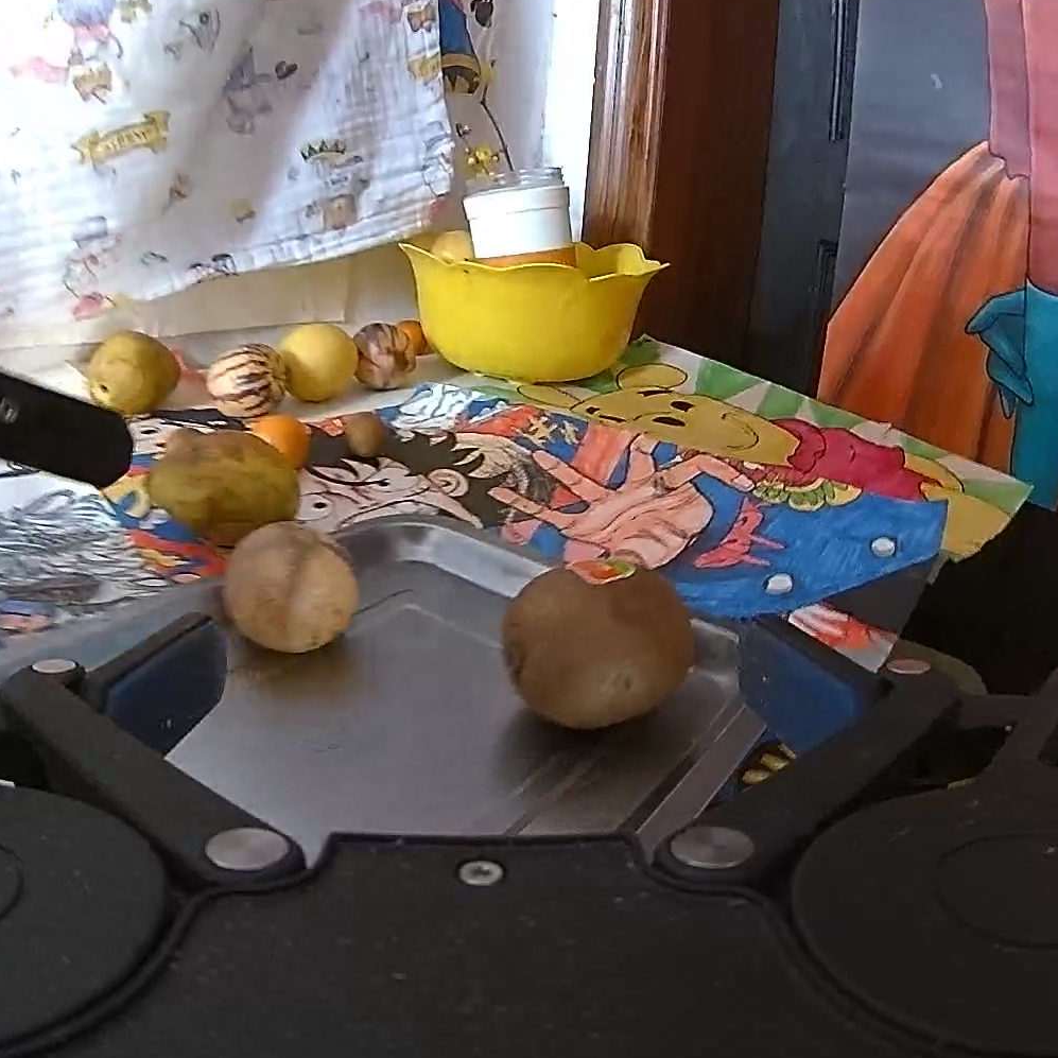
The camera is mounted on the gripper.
Prompt: If this photo were mirrored left to right, would the part of the white cloth seen at (56,6) end up on the right half?
Response: yes

Prompt: Would the test x > width / 2 evaluate to true for the round tan fruit seen at (292,590)?
Response: no

Prompt: Suppose a camera move to centre the white cloth seen at (56,6) is too large. Which side of centre will the white cloth seen at (56,6) end up on, right or left?
Response: right

